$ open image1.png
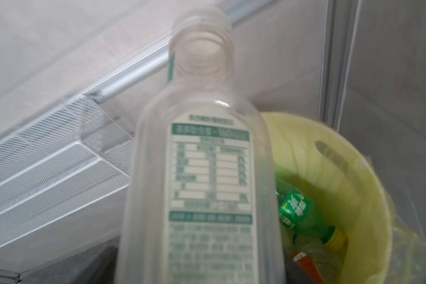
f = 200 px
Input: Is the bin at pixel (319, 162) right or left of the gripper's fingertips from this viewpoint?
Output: Right
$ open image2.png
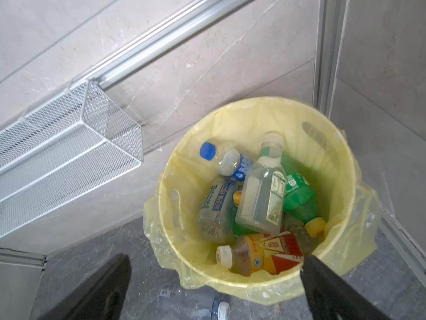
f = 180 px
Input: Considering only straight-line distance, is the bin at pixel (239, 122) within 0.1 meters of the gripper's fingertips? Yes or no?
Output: No
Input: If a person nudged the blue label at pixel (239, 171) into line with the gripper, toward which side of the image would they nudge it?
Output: Left
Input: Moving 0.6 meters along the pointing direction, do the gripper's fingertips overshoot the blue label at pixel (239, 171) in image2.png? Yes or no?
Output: Yes
